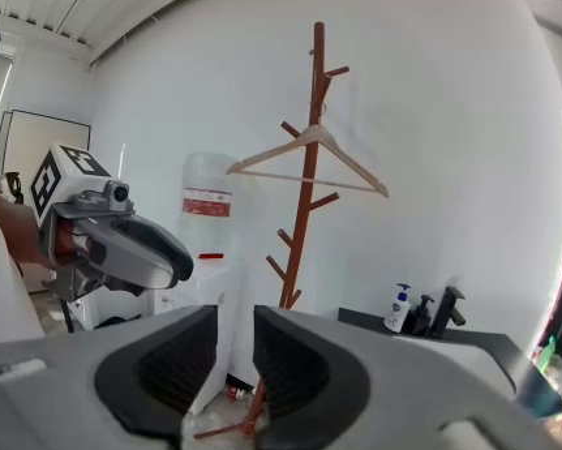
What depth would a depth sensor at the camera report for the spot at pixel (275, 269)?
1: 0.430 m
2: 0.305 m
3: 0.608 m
3
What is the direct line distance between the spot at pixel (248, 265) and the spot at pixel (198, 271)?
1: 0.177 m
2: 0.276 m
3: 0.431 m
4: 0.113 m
2
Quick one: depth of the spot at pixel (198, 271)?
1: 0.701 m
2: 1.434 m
1
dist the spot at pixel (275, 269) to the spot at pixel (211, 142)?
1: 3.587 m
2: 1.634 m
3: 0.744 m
3
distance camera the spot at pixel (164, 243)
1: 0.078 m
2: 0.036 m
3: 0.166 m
3
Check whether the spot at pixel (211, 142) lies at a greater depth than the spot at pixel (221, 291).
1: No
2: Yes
2
